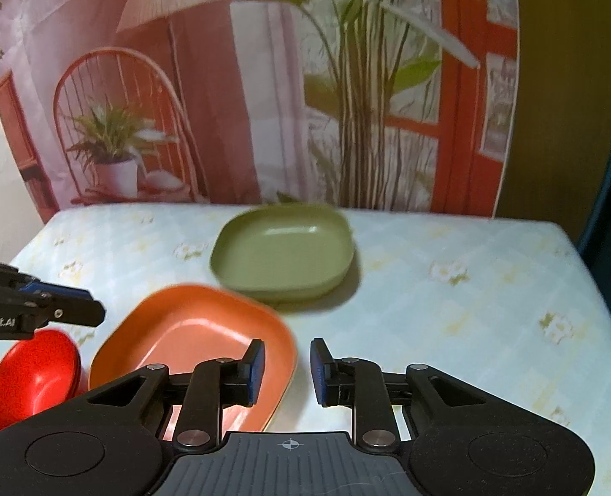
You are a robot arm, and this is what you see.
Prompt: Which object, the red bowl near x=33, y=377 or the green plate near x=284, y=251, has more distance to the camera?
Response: The green plate.

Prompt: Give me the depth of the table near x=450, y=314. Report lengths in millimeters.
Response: 282 millimeters.

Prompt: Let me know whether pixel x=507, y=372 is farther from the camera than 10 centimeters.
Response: Yes.

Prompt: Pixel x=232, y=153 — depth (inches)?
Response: 20.2 inches.

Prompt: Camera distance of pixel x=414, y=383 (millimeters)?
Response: 76 millimeters.

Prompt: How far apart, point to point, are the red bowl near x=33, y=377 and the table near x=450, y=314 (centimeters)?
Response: 43.0 centimeters.

